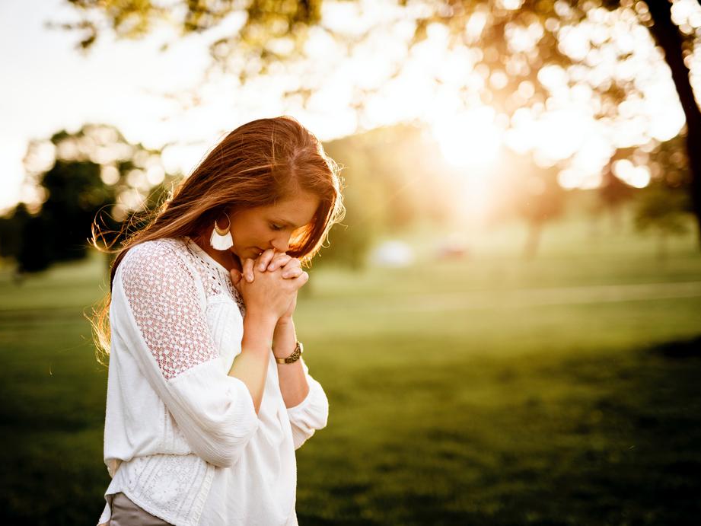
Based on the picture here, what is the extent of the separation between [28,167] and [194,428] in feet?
129

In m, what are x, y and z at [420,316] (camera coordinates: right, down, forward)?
(2.78, 2.12, 22.68)

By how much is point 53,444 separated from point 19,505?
211 cm

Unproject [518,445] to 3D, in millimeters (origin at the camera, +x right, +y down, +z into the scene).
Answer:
(2018, 2192, 6847)

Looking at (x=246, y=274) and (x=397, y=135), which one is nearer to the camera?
(x=246, y=274)

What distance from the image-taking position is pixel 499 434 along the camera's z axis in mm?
7313

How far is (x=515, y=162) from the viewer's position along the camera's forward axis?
1083 centimetres

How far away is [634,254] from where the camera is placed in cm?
4876

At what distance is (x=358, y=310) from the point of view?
86.3ft

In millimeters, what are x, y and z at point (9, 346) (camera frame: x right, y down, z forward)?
(-9983, 2452, 16738)

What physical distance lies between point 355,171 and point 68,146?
20625 millimetres

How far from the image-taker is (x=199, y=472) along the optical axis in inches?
68.9

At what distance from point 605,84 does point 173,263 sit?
22.4 feet

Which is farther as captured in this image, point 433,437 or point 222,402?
point 433,437

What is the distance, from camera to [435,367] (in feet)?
39.7

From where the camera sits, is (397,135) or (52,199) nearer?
(397,135)

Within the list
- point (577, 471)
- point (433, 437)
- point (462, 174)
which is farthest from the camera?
point (462, 174)

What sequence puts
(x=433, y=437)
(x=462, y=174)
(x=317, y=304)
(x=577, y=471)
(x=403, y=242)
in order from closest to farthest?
(x=577, y=471) < (x=433, y=437) < (x=462, y=174) < (x=317, y=304) < (x=403, y=242)

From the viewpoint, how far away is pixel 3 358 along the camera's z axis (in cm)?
1449

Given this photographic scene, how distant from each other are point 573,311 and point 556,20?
17285 mm

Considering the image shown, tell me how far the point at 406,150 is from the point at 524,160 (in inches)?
122

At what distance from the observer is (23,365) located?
13460 mm

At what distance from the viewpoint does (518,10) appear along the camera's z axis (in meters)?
6.42
